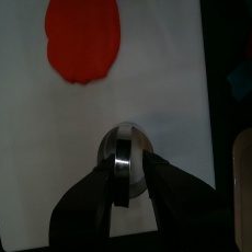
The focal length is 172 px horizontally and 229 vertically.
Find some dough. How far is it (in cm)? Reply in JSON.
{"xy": [81, 42], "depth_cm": 18.3}
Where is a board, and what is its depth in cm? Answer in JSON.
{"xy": [24, 131], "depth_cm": 20.5}
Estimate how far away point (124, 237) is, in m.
0.211
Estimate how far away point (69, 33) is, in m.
0.184
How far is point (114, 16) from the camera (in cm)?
17.8
